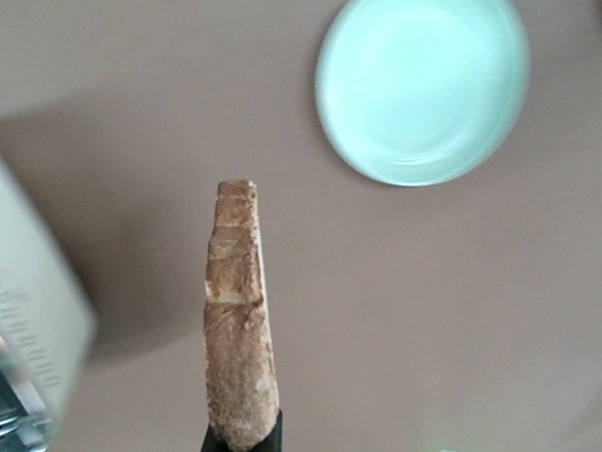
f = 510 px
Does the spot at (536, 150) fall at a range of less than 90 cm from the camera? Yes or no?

Yes.

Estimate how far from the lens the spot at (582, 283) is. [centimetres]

63.5 cm.

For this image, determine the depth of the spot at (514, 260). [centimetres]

60.5 cm.

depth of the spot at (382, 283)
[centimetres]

58.3 cm.

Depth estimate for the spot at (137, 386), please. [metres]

0.568 m.

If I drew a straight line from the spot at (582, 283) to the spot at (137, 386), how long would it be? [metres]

0.548 m.

